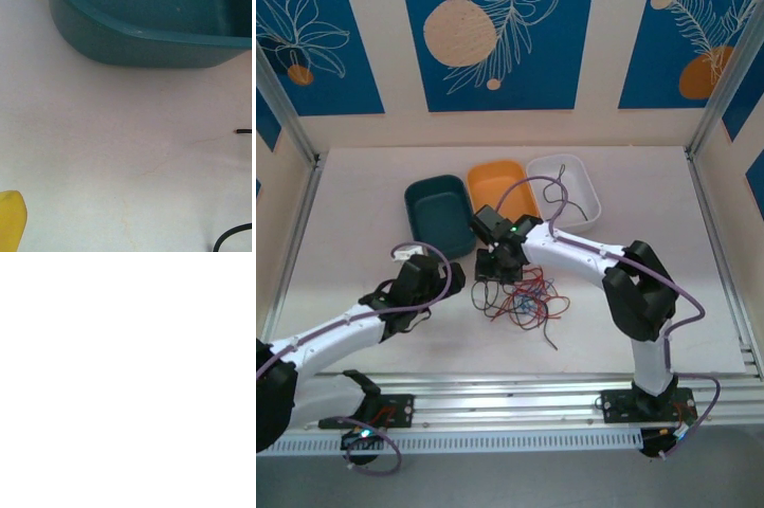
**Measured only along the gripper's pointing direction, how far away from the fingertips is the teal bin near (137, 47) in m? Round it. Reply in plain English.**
0.07 m from the fingertips.

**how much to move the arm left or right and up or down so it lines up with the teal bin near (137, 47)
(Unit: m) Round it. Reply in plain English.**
Roughly 0.01 m left and 0.04 m up.

